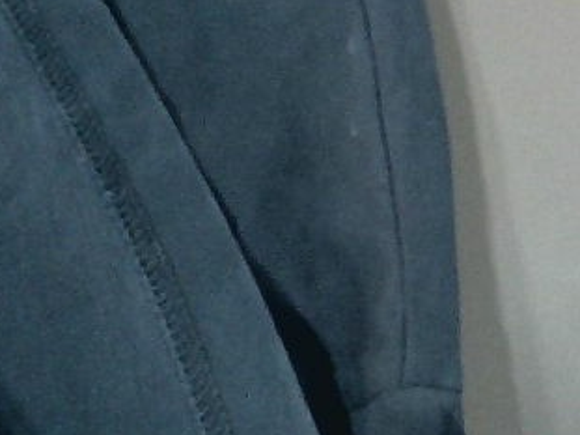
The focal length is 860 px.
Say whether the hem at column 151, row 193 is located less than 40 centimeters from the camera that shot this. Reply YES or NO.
YES
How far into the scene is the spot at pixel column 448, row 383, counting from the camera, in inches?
~6.8 inches
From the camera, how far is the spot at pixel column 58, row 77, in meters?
~0.207 meters
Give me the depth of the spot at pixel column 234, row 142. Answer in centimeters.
~20.4 centimeters
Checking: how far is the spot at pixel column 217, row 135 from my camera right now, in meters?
~0.205 meters
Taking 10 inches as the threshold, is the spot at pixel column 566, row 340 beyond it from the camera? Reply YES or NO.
NO
